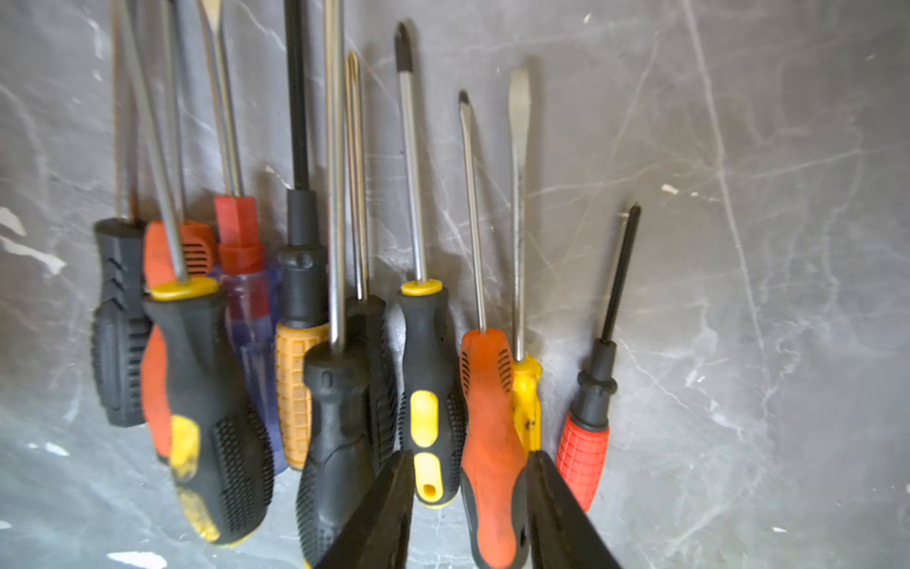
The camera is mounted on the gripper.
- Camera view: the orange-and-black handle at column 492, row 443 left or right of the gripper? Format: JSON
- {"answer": "right"}
